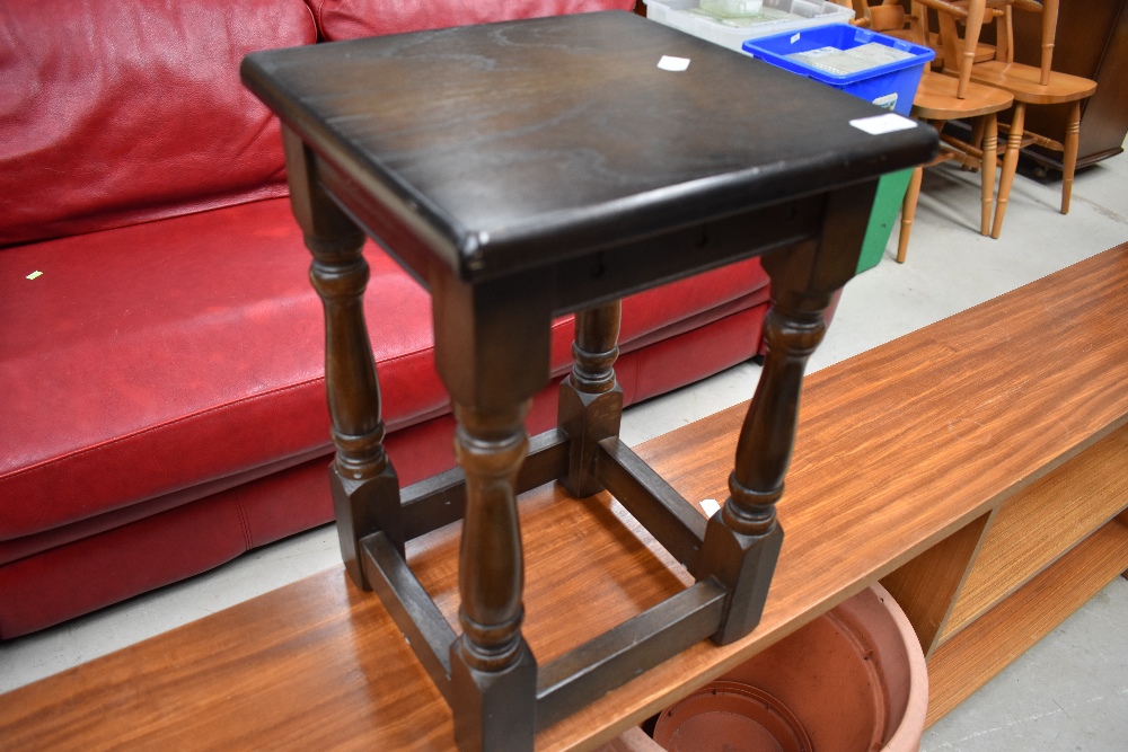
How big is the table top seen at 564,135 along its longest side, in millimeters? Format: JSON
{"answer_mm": 481}
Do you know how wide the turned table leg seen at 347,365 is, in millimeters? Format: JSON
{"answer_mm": 39}
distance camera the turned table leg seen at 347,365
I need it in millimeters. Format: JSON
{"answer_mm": 933}
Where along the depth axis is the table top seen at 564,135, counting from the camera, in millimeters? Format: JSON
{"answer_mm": 802}
